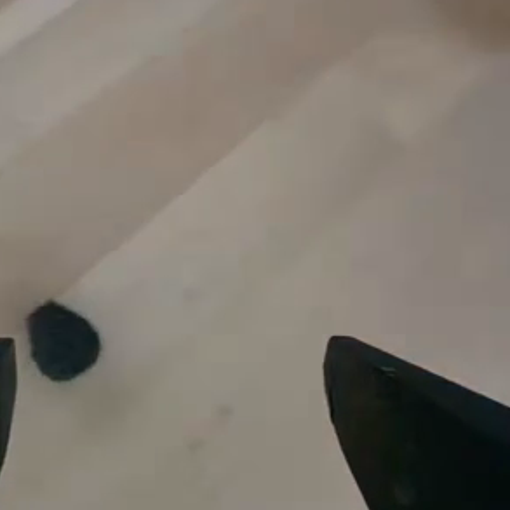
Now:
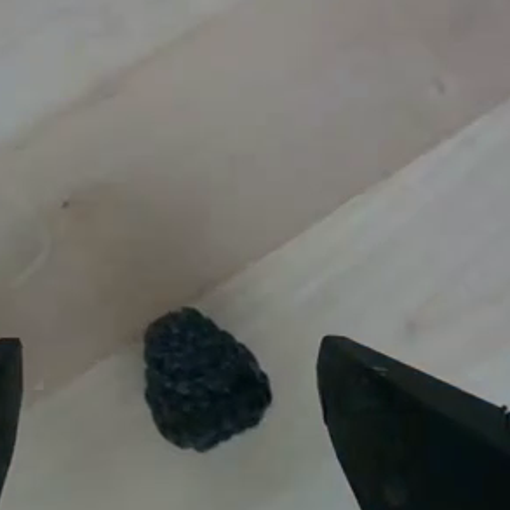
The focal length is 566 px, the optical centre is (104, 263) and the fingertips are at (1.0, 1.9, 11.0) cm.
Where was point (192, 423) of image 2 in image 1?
[58, 365]
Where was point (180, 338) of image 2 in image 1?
[48, 318]
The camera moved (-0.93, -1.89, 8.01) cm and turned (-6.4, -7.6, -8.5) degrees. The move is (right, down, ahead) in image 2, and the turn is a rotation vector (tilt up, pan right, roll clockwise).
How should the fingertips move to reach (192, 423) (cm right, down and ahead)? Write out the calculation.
Same point in image 1: (58, 365)
Lens distortion: small
Without the rotation = (58, 365) rotated by (6.4, 7.6, 8.5) degrees = (123, 298)
Shift in y = 298 - 423 = -125 px
Pixels from centre = 298 - 263 = 35 px
Depth = (focal length * move down - pixels from centre * move ahead) / shift = (566 * (-1.89) - 35 * 8.01) / (-125) = (-1069.74 - 280.35) / (-125) = -1350.09 / (-125) = 10.8 cm
Right of the camera = (x - centre x) * depth / focal length = (192 - 104) * 10.8 / 566 = 1.7 cm
Down from the camera = (y - centre y) * depth / focal length = (423 - 263) * 10.8 / 566 = 3.1 cm
From the fingertips = (right, down, depth) - fingertips = (1.7, 3.1, 10.8) - (1.0, 1.9, 11.0) = (0.7, 1.2, -0.2) cm
Would the fingertips close on that exact spot? maybe
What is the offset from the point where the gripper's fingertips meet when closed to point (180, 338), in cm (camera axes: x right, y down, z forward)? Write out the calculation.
Same point in image 1: (48, 318)
Lens distortion: small
Without the rotation = (48, 318) rotated by (6.4, 7.6, 8.5) degrees = (120, 251)
Shift in y = 251 - 338 = -87 px
Pixels from centre = 251 - 263 = -12 px
Depth = (focal length * move down - pixels from centre * move ahead) / shift = (566 * (-1.89) - (-12) * 8.01) / (-87) = (-1069.74 - (-96.12)) / (-87) = -973.62 / (-87) = 11.2 cm
Right of the camera = (x - centre x) * depth / focal length = (180 - 104) * 11.2 / 566 = 1.5 cm
Down from the camera = (y - centre y) * depth / focal length = (338 - 263) * 11.2 / 566 = 1.5 cm
From the fingertips = (right, down, depth) - fingertips = (1.5, 1.5, 11.2) - (1.0, 1.9, 11.0) = (0.5, -0.4, 0.2) cm
Would the fingertips close on that exact spot? yes
